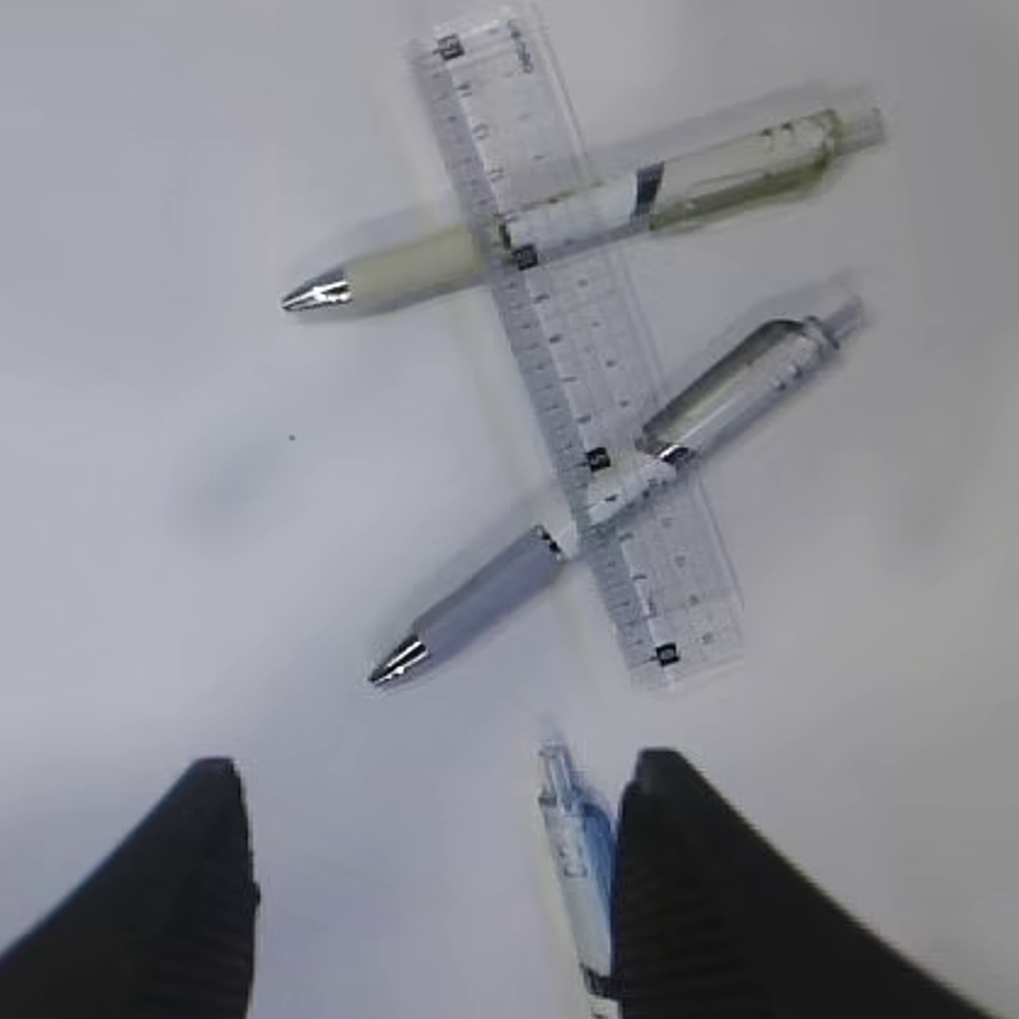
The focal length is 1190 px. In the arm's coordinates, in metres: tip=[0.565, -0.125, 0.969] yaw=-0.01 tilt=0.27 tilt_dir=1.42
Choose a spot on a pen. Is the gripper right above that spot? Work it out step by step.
Pen: at (667, 195)
Where the gripper would land: (384, 530)
Offset right in the image ≈ 0.067 m
Offset up in the image ≈ 0.080 m
Image right, in the arm's axes = (cos(yaw), sin(yaw)) = (cos(-0.01), sin(-0.01)) = (1.000, -0.010)
Image up, in the arm's axes = (-sin(yaw), cos(yaw)) = (0.010, 1.000)
Move = offset right × image right + offset up × image up = 0.067 × (1.000, -0.010) + 0.080 × (0.010, 1.000) = (0.068, 0.079) m
New position = tip + move = (0.565, -0.125) + (0.068, 0.079) = (0.633, -0.046) m
Length of the move = √(0.068² + 0.079²) = 0.104 m
Lined up (within 0.02 m)? 0.104 ≥ 0.02, so no
